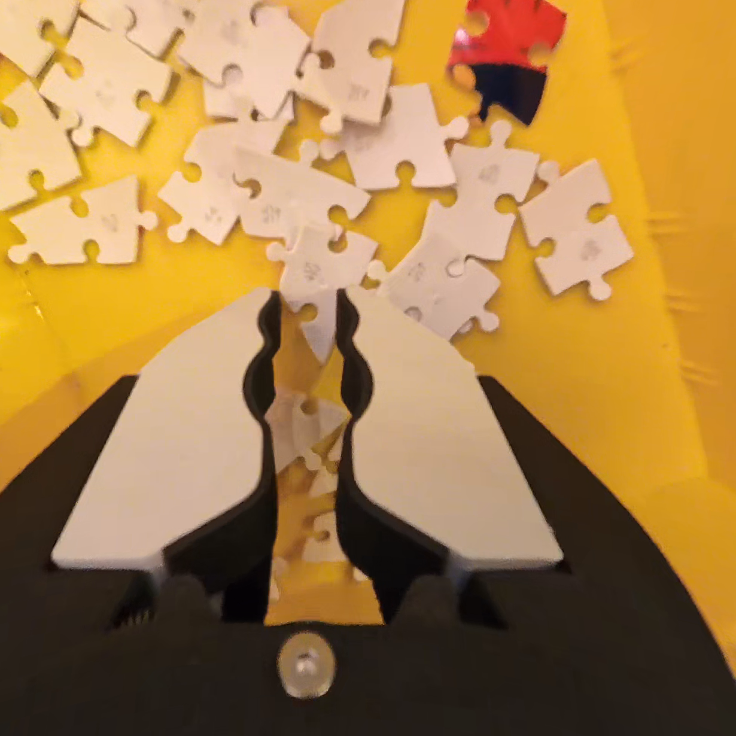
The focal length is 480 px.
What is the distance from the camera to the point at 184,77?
0.124 m

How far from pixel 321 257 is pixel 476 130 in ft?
0.185

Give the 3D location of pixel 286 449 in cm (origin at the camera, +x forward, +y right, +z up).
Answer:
(15.9, -2.9, -2.6)

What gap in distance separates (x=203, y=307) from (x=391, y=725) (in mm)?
122

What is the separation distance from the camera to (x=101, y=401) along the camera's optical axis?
0.083m

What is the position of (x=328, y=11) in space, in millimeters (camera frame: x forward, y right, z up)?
(121, -12, 96)

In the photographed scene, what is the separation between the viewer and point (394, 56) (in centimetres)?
12.8

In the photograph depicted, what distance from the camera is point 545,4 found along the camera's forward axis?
0.126 m

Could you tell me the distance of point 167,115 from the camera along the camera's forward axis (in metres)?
0.127

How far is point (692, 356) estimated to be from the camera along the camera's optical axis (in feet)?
0.516

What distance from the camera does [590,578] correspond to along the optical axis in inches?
2.63

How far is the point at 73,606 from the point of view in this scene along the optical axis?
0.056 m

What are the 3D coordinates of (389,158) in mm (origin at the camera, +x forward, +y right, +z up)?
(134, 5, 60)

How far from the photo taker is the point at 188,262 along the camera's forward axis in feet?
0.457
